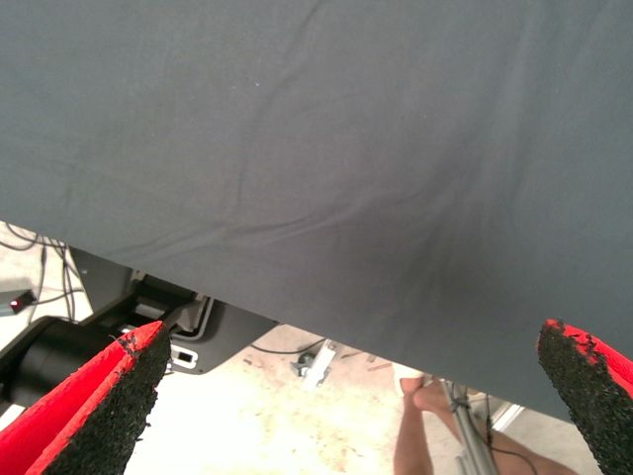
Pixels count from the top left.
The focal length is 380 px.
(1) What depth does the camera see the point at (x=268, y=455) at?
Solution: 1423mm
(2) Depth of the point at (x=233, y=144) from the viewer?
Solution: 264mm
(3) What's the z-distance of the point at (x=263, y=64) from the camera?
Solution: 243mm
